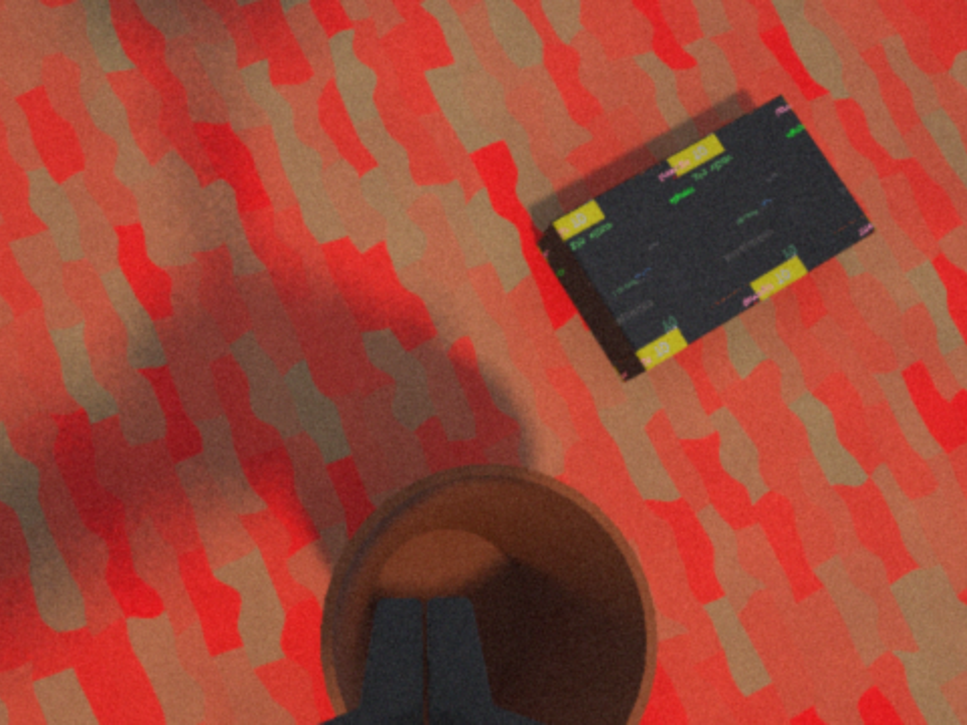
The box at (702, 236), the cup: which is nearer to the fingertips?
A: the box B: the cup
B
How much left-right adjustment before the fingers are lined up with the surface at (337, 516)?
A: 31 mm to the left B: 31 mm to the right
A
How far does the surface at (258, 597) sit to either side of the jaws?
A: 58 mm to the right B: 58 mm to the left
B
